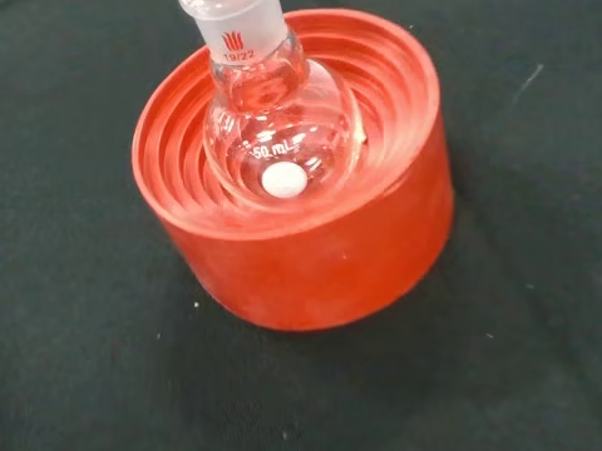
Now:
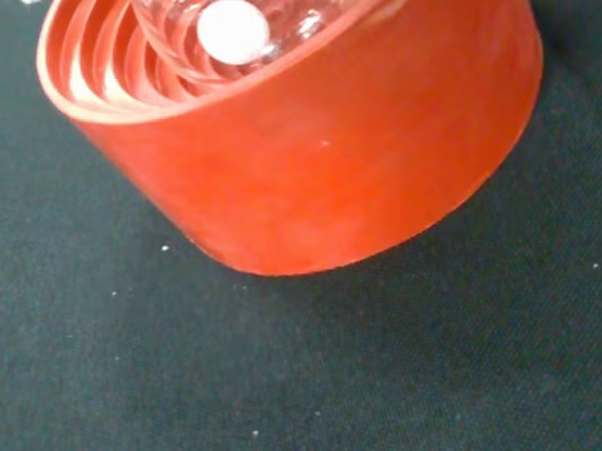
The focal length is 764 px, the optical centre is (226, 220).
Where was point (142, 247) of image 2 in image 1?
[176, 301]
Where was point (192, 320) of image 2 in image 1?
[225, 358]
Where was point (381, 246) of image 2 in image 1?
[360, 314]
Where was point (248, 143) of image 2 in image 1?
[301, 256]
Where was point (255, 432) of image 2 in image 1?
[284, 435]
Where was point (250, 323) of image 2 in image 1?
[270, 362]
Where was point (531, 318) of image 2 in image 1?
[455, 365]
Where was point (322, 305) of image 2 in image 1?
[321, 351]
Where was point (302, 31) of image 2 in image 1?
[323, 179]
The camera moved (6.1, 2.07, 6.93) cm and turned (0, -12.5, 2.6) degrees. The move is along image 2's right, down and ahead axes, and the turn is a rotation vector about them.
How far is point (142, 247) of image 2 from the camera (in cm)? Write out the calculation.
In image 1: (176, 301)
Lens distortion: small
With the camera's turn undone = (176, 301) rotated by (0, 12.5, -2.6) degrees = (347, 300)
Shift in x = 347 − 142 = 205 px
Pixels from centre = 347 − 226 = 121 px
Depth = (focal length × move right − pixels from centre × move ahead) / shift = (764 × 6.1 − 121 × 6.93) / 205 = (4660.4 − 838.53) / 205 = 3821.87 / 205 = 18.6 cm
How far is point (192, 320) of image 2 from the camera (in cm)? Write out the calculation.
In image 1: (225, 358)
Lens distortion: small
With the camera's turn undone = (225, 358) rotated by (0, 12.5, -2.6) degrees = (401, 357)
Shift in x = 401 − 192 = 209 px
Pixels from centre = 401 − 226 = 175 px
Depth = (focal length × move right − pixels from centre × move ahead) / shift = (764 × 6.1 − 175 × 6.93) / 209 = (4660.4 − 1212.75) / 209 = 3447.65 / 209 = 16.5 cm
